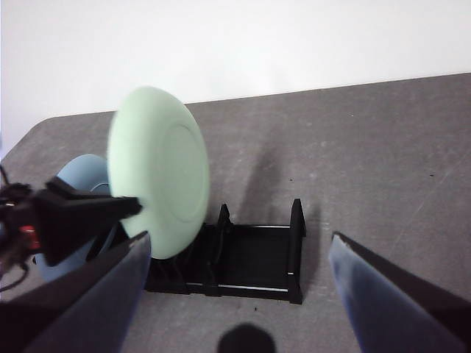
How should the TCP move vertically in its camera image, up or down, to point straight at the rack at (258,265)?

down

How far away from the viewer does the blue plate at (82,175) sit? Answer in millimeters. Just the number.

456

For alignment with the rack at (258,265), would you move the gripper left or right?

right

What distance along the pointing axis separates the jaws from the green plate at (158,172)? Answer in millimeters. Just the number.

216

Estimate how far the green plate at (158,172) sits to the left or right of the gripper tips. Answer in millimeters.

88 left

What's the remaining forward stroke to the rack at (258,265)? Answer in millimeters. Just the number.

297

